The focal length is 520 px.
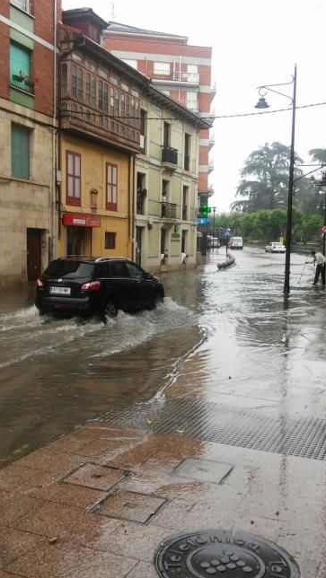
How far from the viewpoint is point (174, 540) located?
9.97ft

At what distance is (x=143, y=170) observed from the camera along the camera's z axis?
97.3ft

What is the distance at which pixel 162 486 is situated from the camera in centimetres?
376

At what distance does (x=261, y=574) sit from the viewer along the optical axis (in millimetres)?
2747

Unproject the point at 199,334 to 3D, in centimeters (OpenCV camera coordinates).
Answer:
(77, 94, 1092)

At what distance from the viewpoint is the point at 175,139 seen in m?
33.7

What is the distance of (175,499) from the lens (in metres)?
3.56

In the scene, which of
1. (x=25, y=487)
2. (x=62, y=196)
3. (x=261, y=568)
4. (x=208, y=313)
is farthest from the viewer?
(x=62, y=196)

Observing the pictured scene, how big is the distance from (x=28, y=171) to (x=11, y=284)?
4549 mm

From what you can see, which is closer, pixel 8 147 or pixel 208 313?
pixel 208 313

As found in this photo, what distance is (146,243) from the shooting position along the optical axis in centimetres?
3046

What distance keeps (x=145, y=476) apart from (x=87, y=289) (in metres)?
7.51

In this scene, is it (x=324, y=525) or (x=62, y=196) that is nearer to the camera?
(x=324, y=525)

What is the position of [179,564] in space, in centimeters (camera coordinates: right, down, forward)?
(9, 147, 283)

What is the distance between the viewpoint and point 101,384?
6.83m

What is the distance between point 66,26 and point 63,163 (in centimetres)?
547

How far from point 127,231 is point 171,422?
23.4m

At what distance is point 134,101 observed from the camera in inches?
1045

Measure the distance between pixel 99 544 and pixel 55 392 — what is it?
3.57 metres

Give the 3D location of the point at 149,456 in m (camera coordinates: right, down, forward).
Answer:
(-0.11, 1.37, 4.32)

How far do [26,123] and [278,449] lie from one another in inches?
711

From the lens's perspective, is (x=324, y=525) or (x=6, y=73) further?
(x=6, y=73)

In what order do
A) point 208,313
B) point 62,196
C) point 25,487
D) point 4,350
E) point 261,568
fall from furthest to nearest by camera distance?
point 62,196
point 208,313
point 4,350
point 25,487
point 261,568
